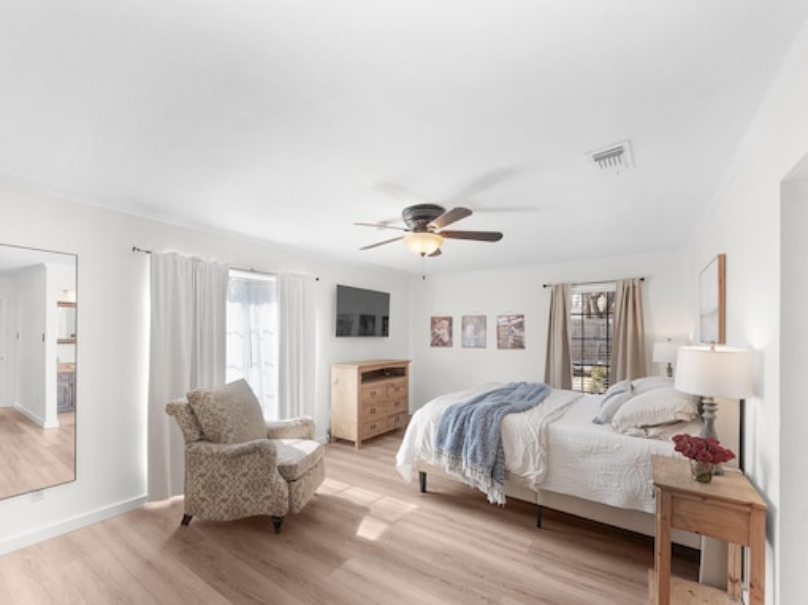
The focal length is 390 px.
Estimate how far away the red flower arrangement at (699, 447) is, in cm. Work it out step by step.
Edge pixels: (673, 444), (735, 456)
True span ≈ 30.2 cm
Span in pixels = √((735 − 673)² + (456 − 444)²) = 63 px
Depth = focal length × true span / span in pixels = 390 × 30.2 / 63 = 187.0 cm
